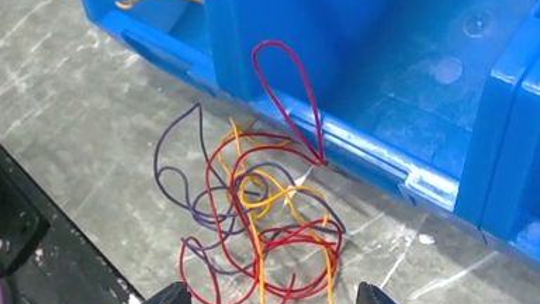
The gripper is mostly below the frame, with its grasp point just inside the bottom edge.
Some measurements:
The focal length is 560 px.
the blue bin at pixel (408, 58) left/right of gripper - Right.
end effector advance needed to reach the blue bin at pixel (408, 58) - 20.6 cm.
